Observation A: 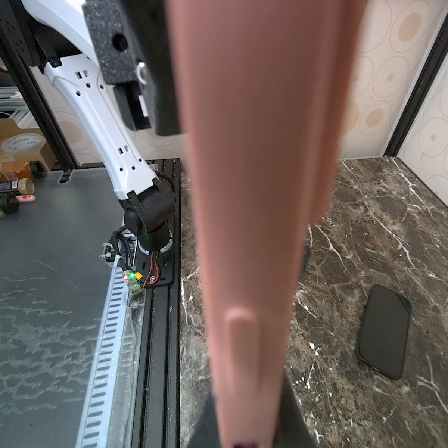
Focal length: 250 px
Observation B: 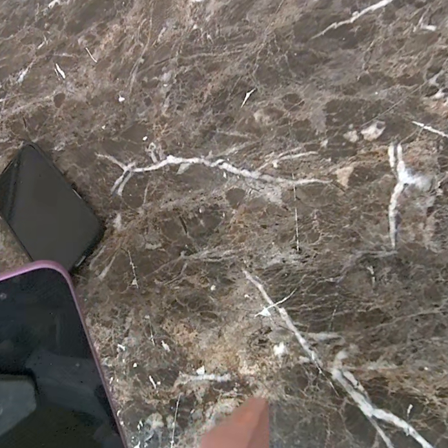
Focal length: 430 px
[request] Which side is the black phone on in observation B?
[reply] left
